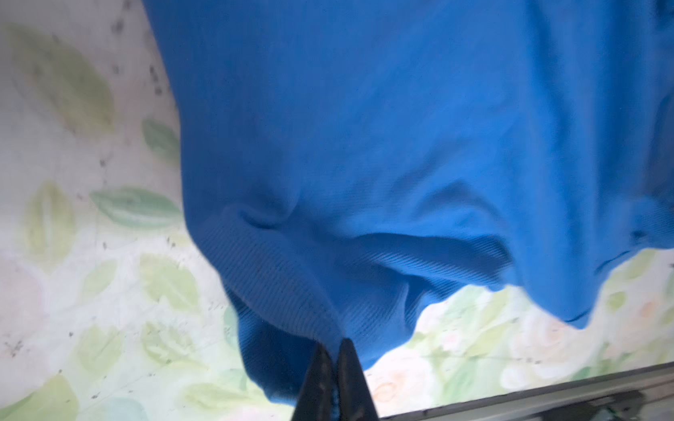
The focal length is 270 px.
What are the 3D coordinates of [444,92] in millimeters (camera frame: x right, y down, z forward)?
(61, -62, 151)

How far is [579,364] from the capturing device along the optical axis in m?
0.310

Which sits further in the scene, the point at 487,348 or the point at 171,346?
the point at 487,348

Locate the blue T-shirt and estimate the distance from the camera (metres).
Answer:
(377, 116), 0.145 metres

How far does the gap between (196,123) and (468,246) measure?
0.176 meters

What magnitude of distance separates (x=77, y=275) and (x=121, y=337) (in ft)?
0.123

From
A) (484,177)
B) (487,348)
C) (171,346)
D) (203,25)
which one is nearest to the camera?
(203,25)

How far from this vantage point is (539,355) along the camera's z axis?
0.915ft

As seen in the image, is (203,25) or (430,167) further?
(430,167)

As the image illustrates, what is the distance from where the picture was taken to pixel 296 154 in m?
0.140

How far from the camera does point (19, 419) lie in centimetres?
13.8

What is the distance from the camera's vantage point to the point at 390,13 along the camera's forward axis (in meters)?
0.130

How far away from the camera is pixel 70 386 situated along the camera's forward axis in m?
0.142

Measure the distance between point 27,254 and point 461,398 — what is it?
0.322 metres

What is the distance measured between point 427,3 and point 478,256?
0.475 ft

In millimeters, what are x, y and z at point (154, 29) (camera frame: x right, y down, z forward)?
(-76, -70, 110)

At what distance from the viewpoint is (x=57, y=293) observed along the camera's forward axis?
12.8 cm

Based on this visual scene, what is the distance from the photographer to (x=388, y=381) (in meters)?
0.217
